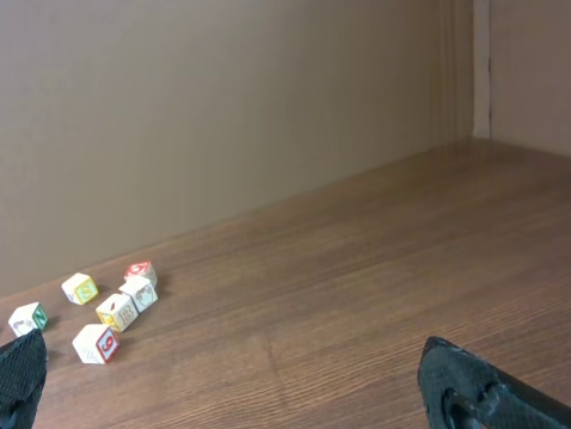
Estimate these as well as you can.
For the cream cube seen at column 94, row 343 versus the football cube seen at column 81, row 290, closer to the camera is the cream cube.
A grasp on the cream cube seen at column 94, row 343 requires a jaw opening of about 0.042 m.
The physical width of the football cube seen at column 81, row 290 comes out to 0.039 m.
